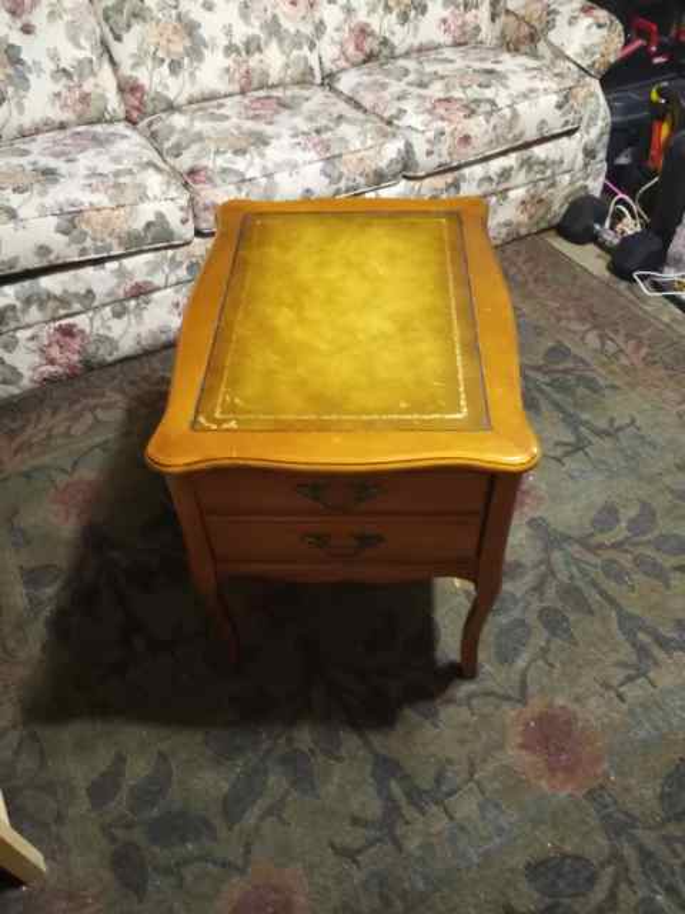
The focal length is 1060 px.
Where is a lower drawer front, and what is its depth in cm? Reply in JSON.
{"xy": [343, 540], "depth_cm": 159.8}
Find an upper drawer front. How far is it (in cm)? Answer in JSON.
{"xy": [340, 493], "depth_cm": 152.3}
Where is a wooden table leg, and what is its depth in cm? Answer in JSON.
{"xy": [488, 567], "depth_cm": 161.7}
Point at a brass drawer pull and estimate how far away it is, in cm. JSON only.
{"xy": [340, 493], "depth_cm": 152.3}
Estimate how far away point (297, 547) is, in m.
1.61
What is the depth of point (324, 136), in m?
2.41
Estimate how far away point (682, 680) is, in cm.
182.2
